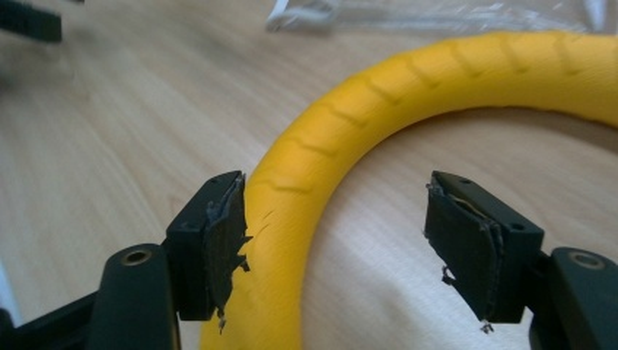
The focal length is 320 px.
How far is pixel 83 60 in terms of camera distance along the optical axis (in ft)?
0.962

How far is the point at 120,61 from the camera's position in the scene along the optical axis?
28.4 cm

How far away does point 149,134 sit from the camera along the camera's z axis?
232mm

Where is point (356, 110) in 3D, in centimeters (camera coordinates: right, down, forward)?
(2.5, -3.3, 16.4)

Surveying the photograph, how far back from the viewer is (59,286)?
0.594 feet

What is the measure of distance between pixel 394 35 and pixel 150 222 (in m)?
0.221

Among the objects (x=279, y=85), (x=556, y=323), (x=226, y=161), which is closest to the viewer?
(x=556, y=323)

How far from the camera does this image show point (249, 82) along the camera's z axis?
9.64 inches

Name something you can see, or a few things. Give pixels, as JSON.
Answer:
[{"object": "yellow ring", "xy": [408, 94]}]

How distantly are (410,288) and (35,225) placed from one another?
9.20 inches

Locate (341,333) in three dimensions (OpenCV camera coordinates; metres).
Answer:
(0.016, 0.074, 0.148)

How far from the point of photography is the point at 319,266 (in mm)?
165

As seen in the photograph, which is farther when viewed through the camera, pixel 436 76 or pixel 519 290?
pixel 436 76

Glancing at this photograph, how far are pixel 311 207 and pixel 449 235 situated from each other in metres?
0.073

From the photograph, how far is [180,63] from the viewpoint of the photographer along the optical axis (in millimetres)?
270

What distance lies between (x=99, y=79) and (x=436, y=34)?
0.929 ft

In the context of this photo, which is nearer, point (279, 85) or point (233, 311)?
point (233, 311)

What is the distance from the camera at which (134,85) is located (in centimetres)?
26.4
